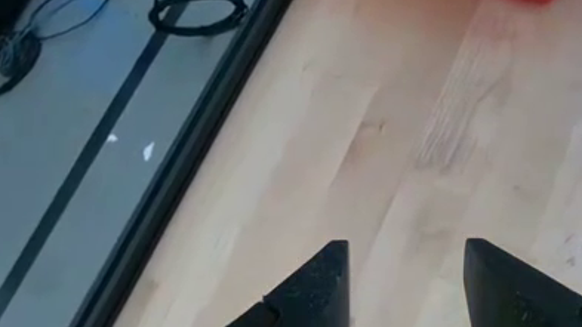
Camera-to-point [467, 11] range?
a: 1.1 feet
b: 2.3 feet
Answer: a
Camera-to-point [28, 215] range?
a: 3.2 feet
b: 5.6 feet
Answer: b
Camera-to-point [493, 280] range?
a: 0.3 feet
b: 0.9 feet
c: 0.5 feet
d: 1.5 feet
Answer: a
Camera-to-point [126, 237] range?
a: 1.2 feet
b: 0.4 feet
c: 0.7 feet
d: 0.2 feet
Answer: a
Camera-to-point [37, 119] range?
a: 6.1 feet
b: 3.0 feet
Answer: a
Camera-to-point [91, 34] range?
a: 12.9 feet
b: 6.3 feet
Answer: b
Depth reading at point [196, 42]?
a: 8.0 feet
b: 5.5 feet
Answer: b
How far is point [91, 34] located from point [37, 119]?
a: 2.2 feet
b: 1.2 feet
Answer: b
